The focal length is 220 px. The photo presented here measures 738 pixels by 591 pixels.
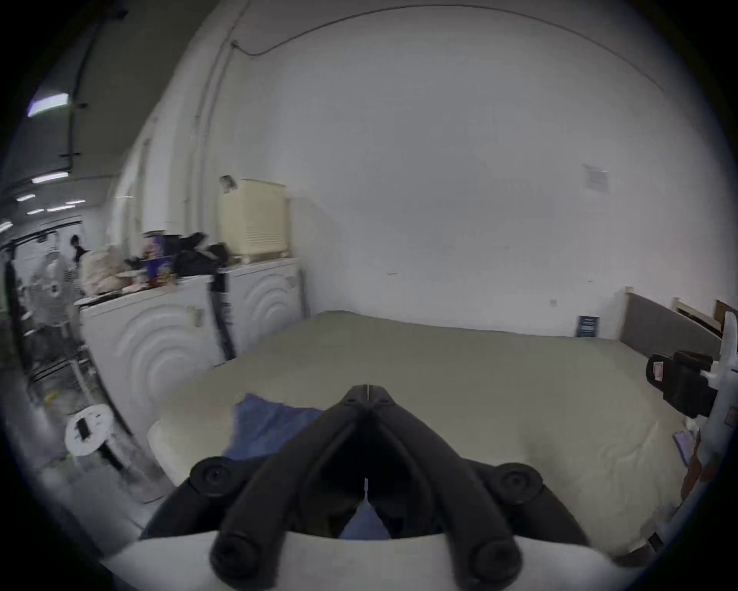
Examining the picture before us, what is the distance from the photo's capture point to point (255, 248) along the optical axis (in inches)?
44.18

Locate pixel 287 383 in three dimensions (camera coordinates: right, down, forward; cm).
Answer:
(-26.2, 28.3, 63.5)

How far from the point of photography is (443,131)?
3.188 feet

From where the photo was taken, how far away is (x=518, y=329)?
106.0cm

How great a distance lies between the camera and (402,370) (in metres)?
0.73

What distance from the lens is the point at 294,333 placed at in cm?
103.5

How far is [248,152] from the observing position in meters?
1.41

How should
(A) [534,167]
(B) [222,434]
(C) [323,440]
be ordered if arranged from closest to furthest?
1. (C) [323,440]
2. (B) [222,434]
3. (A) [534,167]

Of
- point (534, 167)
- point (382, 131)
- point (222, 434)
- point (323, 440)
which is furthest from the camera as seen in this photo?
point (382, 131)

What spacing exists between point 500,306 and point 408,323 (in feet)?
1.76

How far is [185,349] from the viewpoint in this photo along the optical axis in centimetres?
62.2

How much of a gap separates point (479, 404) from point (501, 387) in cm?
13.4

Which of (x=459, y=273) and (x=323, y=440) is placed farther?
(x=459, y=273)

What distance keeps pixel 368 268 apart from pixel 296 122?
1247mm

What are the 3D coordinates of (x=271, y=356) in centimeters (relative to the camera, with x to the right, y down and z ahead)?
(-38.8, 24.2, 79.8)

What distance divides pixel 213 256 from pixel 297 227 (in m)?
0.65

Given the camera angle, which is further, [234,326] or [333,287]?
[333,287]

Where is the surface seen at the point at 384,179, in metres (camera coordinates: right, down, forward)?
(0.089, -0.676, 1.156)

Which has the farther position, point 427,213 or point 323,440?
point 427,213

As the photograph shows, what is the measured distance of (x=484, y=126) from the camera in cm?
88.1

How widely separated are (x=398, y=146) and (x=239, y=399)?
55.62 inches

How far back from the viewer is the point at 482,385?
61.8 cm

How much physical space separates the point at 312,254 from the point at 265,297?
1.598 ft
